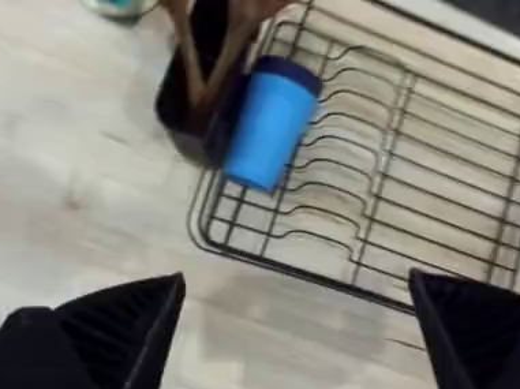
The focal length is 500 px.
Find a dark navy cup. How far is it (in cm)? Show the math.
Pixel: (285, 86)
Edges: (247, 186), (294, 63)
Size in the image = √((294 − 247)² + (186 − 63)²) = 132 px
True size ≈ 12.4 cm
Depth = focal length × true size / size in the image = 500 × 12.4 / 132 = 47.0 cm
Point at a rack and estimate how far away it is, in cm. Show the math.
Pixel: (440, 152)
Edges: (366, 298), (448, 32)
Size in the image = √((448 − 366)² + (298 − 32)²) = 278 px
True size ≈ 35.4 cm
Depth = focal length × true size / size in the image = 500 × 35.4 / 278 = 63.7 cm
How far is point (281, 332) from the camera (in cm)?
56.0
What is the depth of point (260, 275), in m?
0.562
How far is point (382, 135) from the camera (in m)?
0.603
